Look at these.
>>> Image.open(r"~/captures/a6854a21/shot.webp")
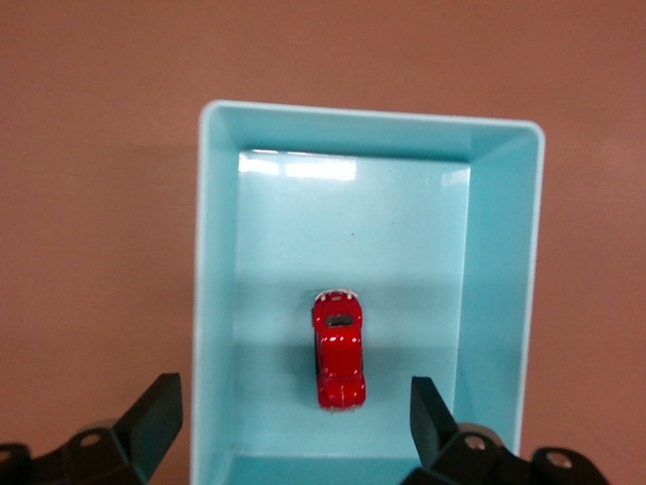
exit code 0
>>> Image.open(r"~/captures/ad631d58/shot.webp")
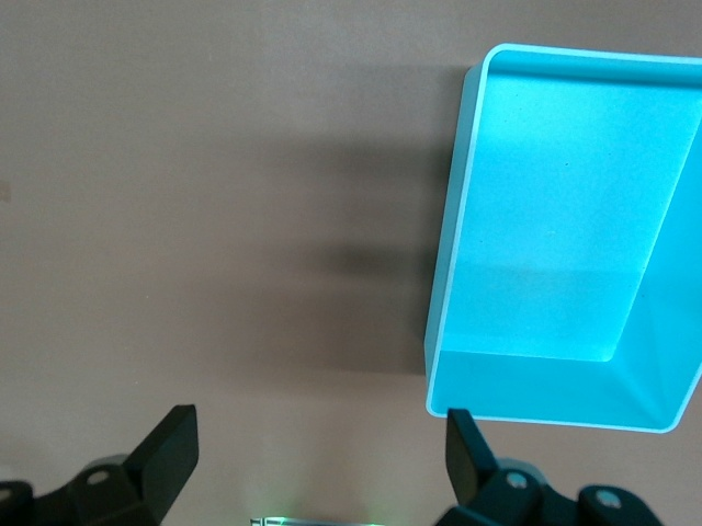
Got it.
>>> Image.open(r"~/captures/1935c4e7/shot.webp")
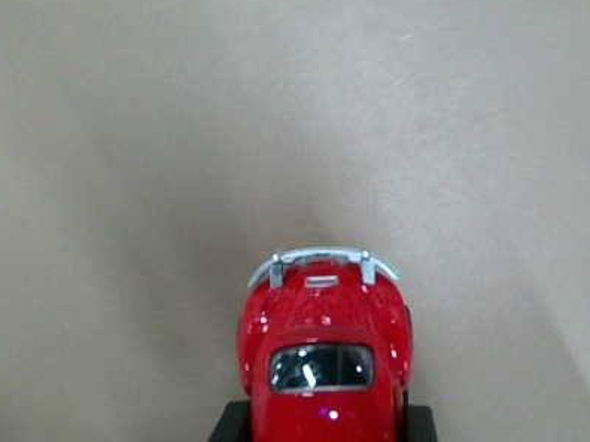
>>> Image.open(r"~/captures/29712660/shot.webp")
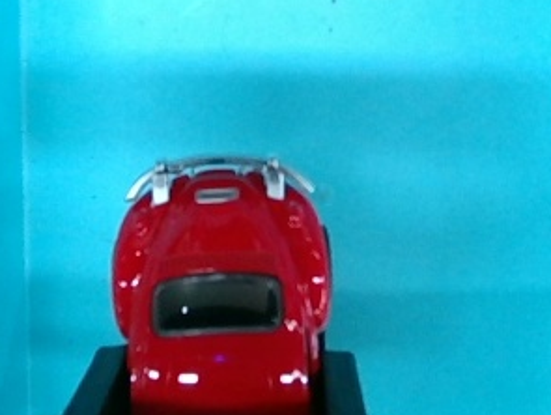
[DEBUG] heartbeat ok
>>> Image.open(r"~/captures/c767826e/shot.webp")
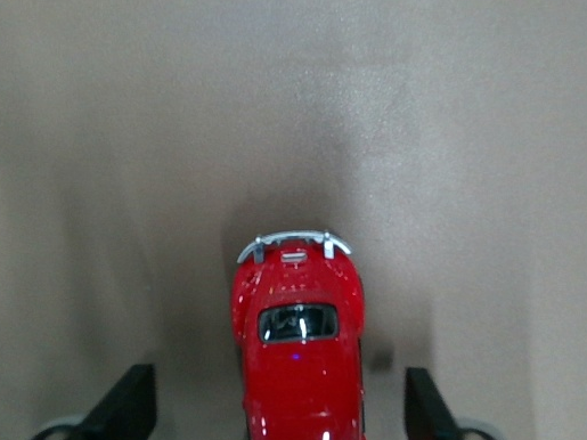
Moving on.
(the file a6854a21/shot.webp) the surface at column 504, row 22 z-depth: 37 cm.
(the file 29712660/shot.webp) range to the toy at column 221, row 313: 14 cm.
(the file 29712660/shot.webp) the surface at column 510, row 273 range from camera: 29 cm.
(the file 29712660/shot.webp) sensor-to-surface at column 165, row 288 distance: 14 cm.
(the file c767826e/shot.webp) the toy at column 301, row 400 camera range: 12 cm.
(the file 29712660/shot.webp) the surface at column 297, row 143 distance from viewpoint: 26 cm.
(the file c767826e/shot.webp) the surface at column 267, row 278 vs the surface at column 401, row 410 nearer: The surface at column 267, row 278.
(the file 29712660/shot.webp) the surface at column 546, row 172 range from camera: 27 cm.
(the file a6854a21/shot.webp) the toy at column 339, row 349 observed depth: 33 cm.
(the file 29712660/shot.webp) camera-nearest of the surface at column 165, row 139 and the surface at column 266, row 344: The surface at column 266, row 344.
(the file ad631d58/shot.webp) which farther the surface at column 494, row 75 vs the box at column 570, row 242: The box at column 570, row 242.
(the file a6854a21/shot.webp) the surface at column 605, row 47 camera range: 38 cm.
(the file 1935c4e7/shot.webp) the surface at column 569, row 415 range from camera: 26 cm.
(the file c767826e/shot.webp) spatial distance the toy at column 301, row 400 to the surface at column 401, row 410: 7 cm.
